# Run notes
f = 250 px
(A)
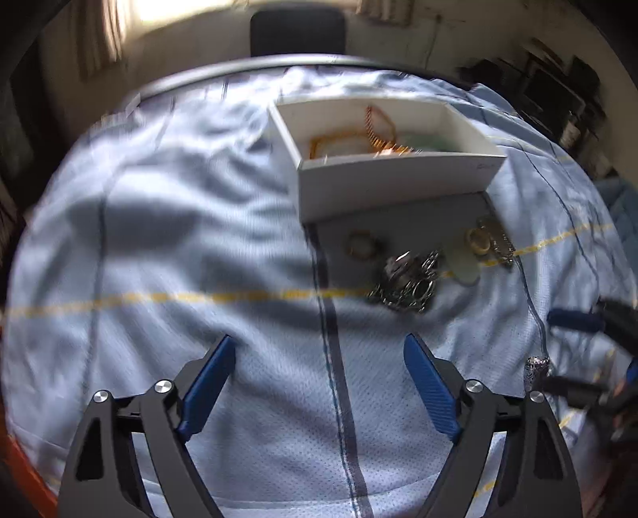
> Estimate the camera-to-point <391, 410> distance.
Measured from the camera, point <391, 410> is 10.7 cm away.
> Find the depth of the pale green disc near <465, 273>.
Relative to the camera, the pale green disc near <465, 273> sits at a depth of 14.4 cm.
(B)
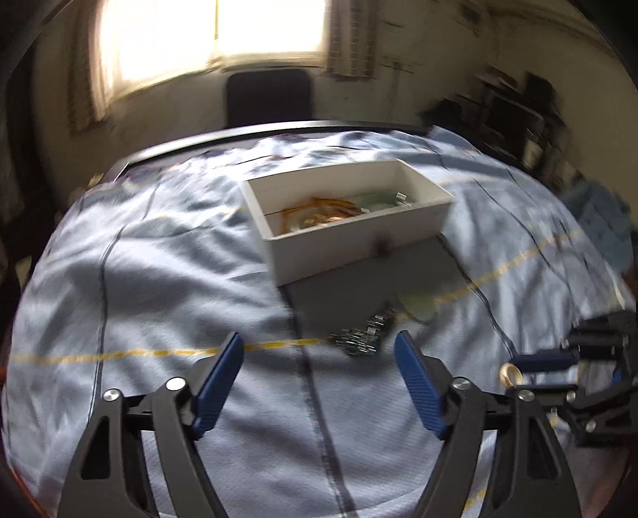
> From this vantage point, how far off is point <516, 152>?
In camera coordinates, point <516, 152> has a depth of 88.1 cm.
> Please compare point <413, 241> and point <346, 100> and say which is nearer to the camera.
Weighing point <413, 241> against point <346, 100> for camera distance, the nearer is point <413, 241>.
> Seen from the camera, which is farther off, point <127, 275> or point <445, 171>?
Depth comparison of point <127, 275> and point <445, 171>: the farther is point <445, 171>.
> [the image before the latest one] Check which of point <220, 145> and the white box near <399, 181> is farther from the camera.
In terms of distance to the camera, between point <220, 145> and the white box near <399, 181> the larger belongs to point <220, 145>.
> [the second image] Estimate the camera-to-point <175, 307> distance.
The depth of point <175, 307> is 15.7 cm.
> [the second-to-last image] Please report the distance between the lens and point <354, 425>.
Point <354, 425> sits 10.3 cm from the camera.
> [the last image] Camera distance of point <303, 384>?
Measured from the camera, point <303, 384> is 13.6 cm away.
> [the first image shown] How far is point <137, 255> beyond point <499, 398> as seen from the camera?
Measured from the camera, point <137, 255> sits behind point <499, 398> by 7.1 cm.
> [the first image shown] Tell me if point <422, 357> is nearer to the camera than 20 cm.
Yes.
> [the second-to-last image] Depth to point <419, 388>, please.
The distance from the camera to point <419, 388> is 9.0 cm.
